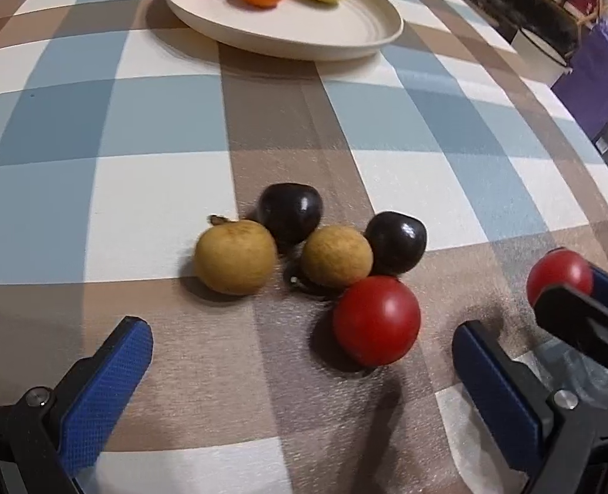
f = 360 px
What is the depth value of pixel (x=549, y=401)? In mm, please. 65 mm
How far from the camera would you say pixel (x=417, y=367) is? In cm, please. 14.0 cm
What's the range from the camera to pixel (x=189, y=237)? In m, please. 0.147 m
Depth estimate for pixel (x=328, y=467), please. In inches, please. 4.5 in
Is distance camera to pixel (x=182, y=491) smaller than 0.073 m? No
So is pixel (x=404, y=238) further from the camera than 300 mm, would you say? No
